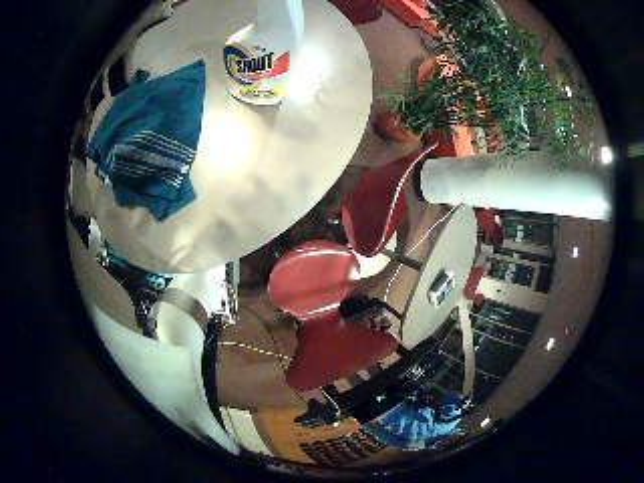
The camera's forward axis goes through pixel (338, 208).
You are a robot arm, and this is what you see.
Figure out whether the round white table at (292, 172) or the spot at (403, 143) is nearer the camera. Answer: round white table at (292, 172)
distance from camera to the spot at (288, 97) (inches)? Number only. Answer: 10.1
Which is the far one, the spot at (433, 224) or the spot at (341, 236)? Answer: spot at (433, 224)
